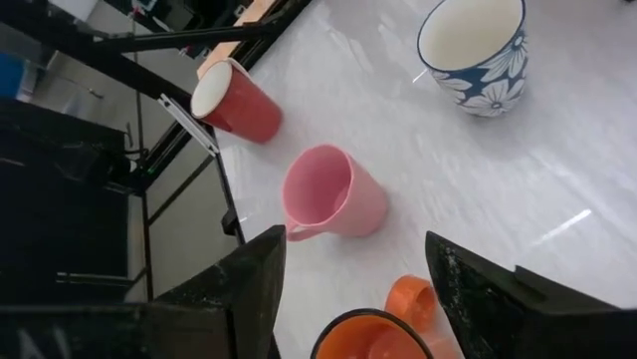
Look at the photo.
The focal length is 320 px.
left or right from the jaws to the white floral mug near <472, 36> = right
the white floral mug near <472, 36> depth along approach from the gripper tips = 0.19 m
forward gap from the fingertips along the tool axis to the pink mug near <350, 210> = 0.18 m
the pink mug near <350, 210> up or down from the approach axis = down
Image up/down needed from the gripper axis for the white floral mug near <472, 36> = up
